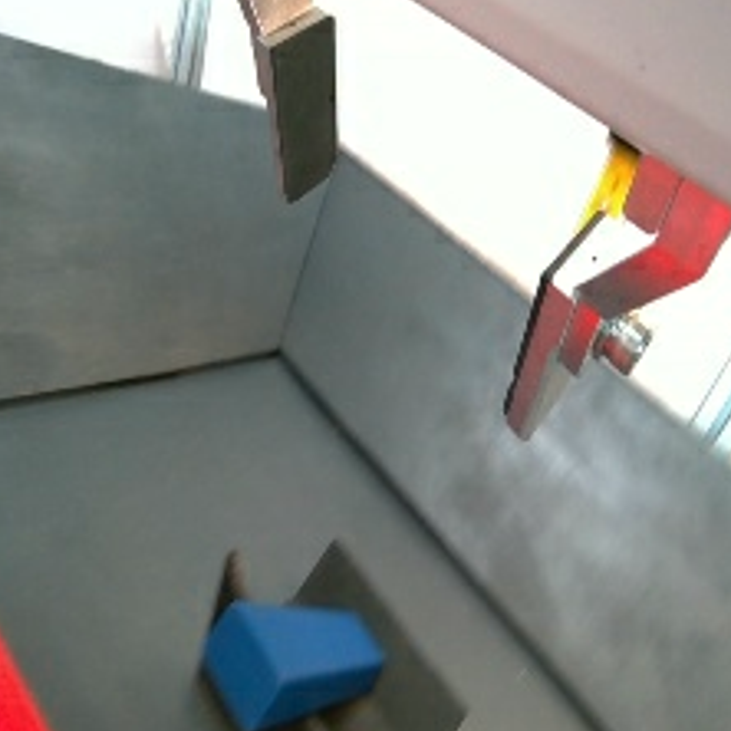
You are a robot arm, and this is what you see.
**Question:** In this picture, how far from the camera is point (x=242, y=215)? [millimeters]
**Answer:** about 538 mm

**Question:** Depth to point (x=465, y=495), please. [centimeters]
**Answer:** about 46.2 cm

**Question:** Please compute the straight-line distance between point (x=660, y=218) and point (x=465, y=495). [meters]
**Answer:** about 0.389 m

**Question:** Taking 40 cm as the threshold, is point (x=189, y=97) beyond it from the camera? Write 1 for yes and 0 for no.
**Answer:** 1

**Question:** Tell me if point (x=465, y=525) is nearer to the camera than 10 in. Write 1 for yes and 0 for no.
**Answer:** 0

